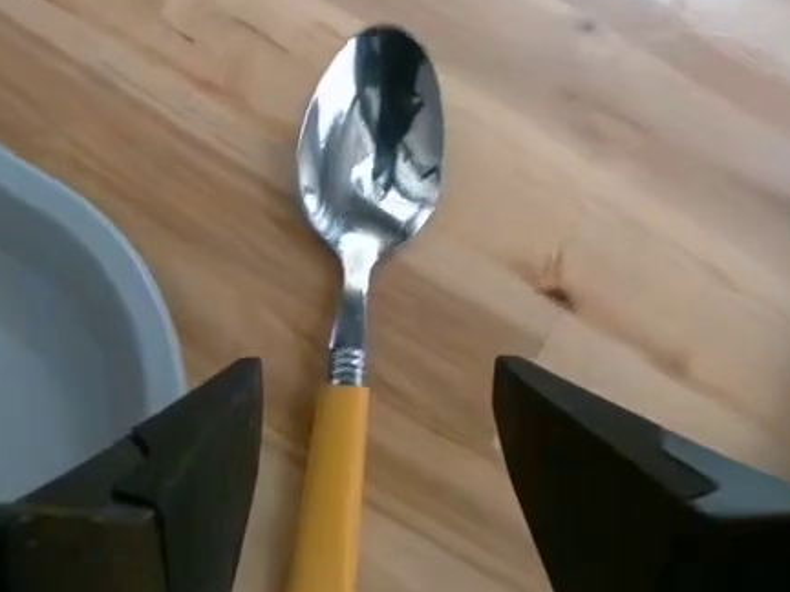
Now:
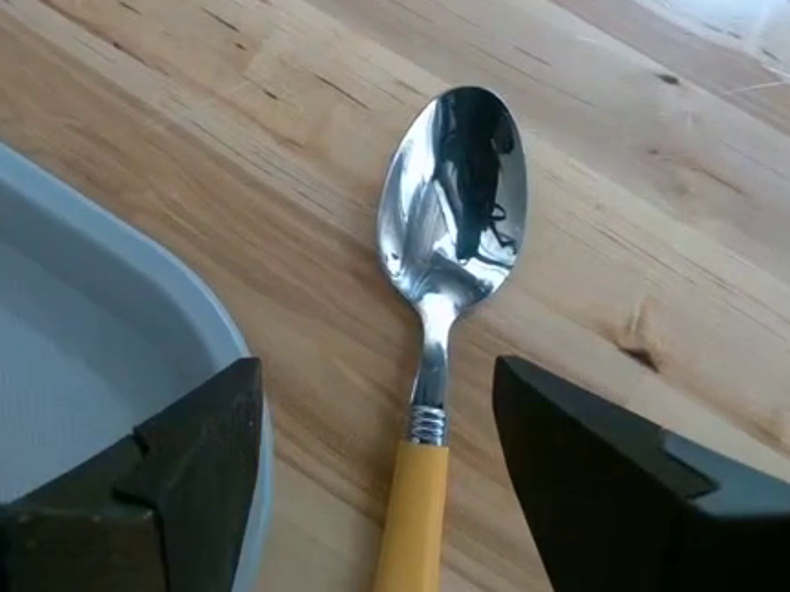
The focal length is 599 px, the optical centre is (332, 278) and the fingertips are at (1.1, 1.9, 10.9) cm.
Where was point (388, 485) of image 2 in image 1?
[307, 427]
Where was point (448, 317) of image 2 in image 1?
[369, 259]
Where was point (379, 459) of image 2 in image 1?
[296, 400]
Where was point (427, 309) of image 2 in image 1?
[346, 251]
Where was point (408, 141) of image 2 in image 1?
[326, 82]
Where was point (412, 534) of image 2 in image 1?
[333, 482]
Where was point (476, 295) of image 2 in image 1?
[396, 237]
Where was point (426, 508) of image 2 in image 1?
[347, 452]
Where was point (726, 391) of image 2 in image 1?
[639, 328]
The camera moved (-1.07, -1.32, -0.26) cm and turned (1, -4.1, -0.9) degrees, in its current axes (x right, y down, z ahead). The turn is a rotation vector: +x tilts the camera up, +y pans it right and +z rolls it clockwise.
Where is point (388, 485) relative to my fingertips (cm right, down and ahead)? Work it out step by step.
Same point in image 1: (307, 427)
Lens distortion: small
With the camera's turn undone = (307, 427) rotated by (-1, 4.1, 0.9) degrees = (347, 438)
Disparity in y = 438 - 485 = -47 px
Pixels from centre = 438 - 278 = 160 px
Depth = (focal length * move down - pixels from centre * move ahead) / disparity = (599 * (-1.32) - 160 * (-0.26)) / (-47) = (-790.68 - (-41.6)) / (-47) = -749.08 / (-47) = 15.9 cm
Right of the camera = (x - centre x) * depth / focal length = (388 - 332) * 15.9 / 599 = 1.5 cm
Down from the camera = (y - centre y) * depth / focal length = (485 - 278) * 15.9 / 599 = 5.5 cm
From the fingertips = (right, down, depth) - fingertips = (1.5, 5.5, 15.9) - (1.1, 1.9, 10.9) = (0.4, 3.6, 5.0) cm
Would closing now pinch that exact spot? no
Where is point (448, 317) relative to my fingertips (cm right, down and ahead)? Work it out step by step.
Same point in image 1: (369, 259)
Lens distortion: small
With the camera's turn undone = (369, 259) rotated by (-1, 4.1, 0.9) degrees = (412, 270)
Disparity in y = 270 - 317 = -47 px
Pixels from centre = 270 - 278 = -8 px
Depth = (focal length * move down - pixels from centre * move ahead) / disparity = (599 * (-1.32) - (-8) * (-0.26)) / (-47) = (-790.68 - 2.08) / (-47) = -792.76 / (-47) = 16.9 cm
Right of the camera = (x - centre x) * depth / focal length = (448 - 332) * 16.9 / 599 = 3.3 cm
Down from the camera = (y - centre y) * depth / focal length = (317 - 278) * 16.9 / 599 = 1.1 cm
From the fingertips = (right, down, depth) - fingertips = (3.3, 1.1, 16.9) - (1.1, 1.9, 10.9) = (2.2, -0.8, 6.0) cm
Would closing now pinch that exact spot? no
